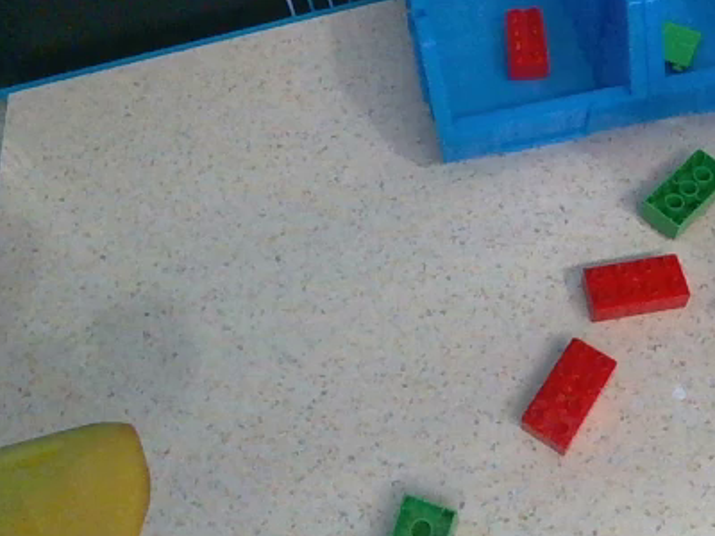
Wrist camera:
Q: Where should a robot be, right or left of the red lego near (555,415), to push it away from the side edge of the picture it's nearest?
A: Right
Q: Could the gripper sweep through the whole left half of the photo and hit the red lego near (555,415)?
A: No
